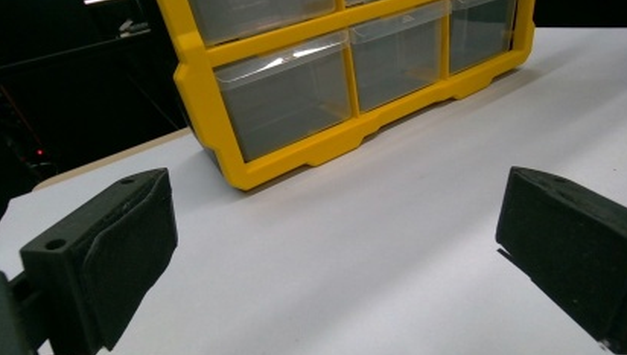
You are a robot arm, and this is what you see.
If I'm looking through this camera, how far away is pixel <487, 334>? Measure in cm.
It's roughly 15.1 centimetres from the lens.
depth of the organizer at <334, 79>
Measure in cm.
29.4 centimetres.
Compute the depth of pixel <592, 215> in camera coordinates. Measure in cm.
6.6 centimetres, roughly.
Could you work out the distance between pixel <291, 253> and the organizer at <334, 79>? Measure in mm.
~159 millimetres
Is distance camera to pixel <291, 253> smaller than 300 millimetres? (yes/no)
Yes.
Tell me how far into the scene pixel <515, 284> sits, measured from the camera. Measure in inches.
I'd estimate 6.7 inches.
